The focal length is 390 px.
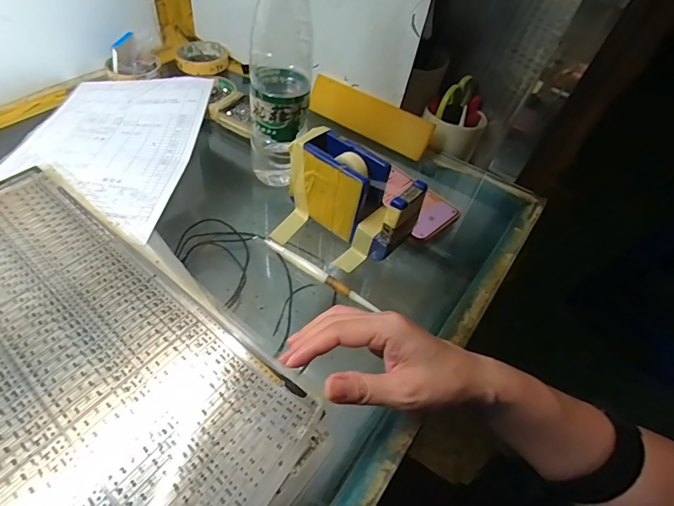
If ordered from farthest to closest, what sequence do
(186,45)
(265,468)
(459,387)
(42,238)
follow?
(186,45) > (42,238) > (459,387) > (265,468)

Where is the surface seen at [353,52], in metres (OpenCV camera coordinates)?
(0.020, -0.267, 0.523)

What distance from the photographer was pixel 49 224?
36.8cm

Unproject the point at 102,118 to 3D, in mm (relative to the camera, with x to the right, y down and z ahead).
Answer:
(-326, -187, 503)

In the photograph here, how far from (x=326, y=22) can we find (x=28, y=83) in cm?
43.3

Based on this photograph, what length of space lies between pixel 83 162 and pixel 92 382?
296mm

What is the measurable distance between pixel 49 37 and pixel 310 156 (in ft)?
1.514

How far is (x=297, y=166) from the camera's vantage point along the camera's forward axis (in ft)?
1.306

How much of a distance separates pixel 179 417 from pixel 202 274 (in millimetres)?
317

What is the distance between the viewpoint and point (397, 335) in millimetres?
274

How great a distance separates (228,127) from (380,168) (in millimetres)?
263

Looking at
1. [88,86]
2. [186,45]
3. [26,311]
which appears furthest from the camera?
[186,45]

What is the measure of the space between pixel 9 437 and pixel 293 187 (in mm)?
320

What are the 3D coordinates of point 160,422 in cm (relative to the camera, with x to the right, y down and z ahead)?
(-12.7, 12.2, 26.5)

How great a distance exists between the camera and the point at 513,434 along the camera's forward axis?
12.11 inches

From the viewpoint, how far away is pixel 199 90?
0.533 metres

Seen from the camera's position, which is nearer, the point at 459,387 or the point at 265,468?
the point at 265,468

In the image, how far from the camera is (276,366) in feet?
1.001

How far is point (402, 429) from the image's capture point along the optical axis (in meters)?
0.302

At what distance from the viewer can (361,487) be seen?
0.270 meters

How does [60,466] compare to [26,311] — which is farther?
[26,311]

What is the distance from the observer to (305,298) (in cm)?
55.9

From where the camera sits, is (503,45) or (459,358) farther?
(503,45)
